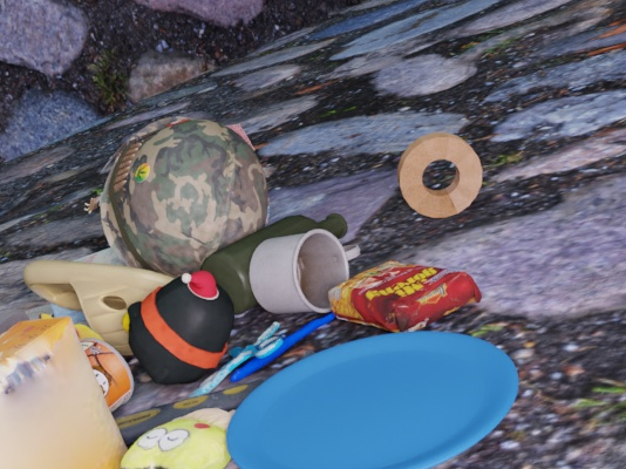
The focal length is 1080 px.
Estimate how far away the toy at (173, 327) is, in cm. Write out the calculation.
Endpoints: (186, 273), (186, 383)
True size ≈ 10.6 cm
Size in the image = 383 - 273 = 110 px
Distance = focal length * true size / size in the image = 1080 * 10.6 / 110 = 104.1 cm
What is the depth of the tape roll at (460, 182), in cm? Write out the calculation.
Endpoints: (440, 132), (440, 218)
True size ≈ 9.9 cm
Size in the image = 218 - 132 = 86 px
Distance = focal length * true size / size in the image = 1080 * 9.9 / 86 = 124.3 cm
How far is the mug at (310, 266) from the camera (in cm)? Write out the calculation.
Endpoints: (249, 272), (350, 272)
True size ≈ 10.5 cm
Size in the image = 350 - 249 = 101 px
Distance = focal length * true size / size in the image = 1080 * 10.5 / 101 = 112.3 cm
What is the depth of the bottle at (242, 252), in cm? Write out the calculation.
Endpoints: (229, 297), (341, 215)
True size ≈ 15.4 cm
Size in the image = sqrt((341 - 229)^2 + (297 - 215)^2) = 139 px
Distance = focal length * true size / size in the image = 1080 * 15.4 / 139 = 119.7 cm
